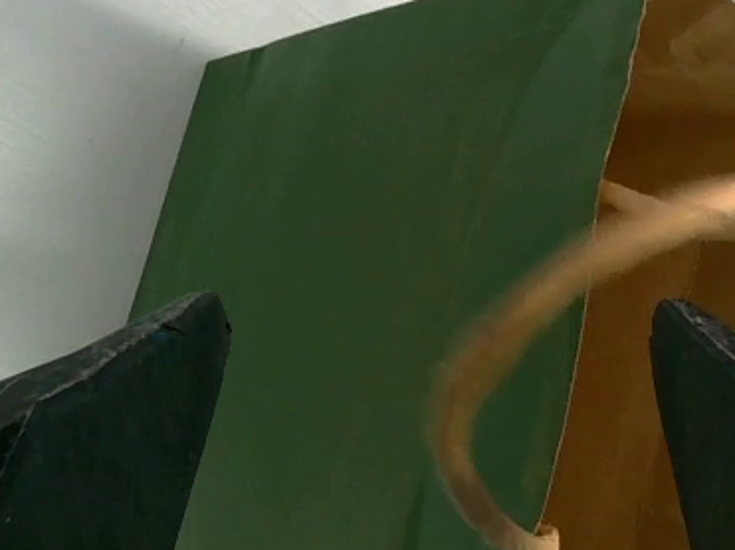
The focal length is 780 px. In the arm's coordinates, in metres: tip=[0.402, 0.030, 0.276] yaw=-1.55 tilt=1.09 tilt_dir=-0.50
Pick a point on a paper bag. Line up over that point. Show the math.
Paper bag: pixel (383, 165)
Spot straight below the gripper: (43, 261)
Gap right in the picture ≈ 0.044 m
Gap up in the picture ≈ 0.035 m
Picture right, in the arm's axes = (cos(yaw), sin(yaw)) = (cos(-1.55), sin(-1.55)) = (0.021, -1.000)
Picture up, in the arm's axes = (-sin(yaw), cos(yaw)) = (1.000, 0.021)
Move = gap right × picture right + gap up × picture up = 0.044 × (0.021, -1.000) + 0.035 × (1.000, 0.021) = (0.036, -0.043) m
Goal = tip + move = (0.402, 0.030) + (0.036, -0.043) = (0.438, -0.013) m
Length of the move = √(0.036² + (-0.043)²) = 0.056 m
Lined up to begin with (within 0.02 m)? 0.056 ≥ 0.02, so no
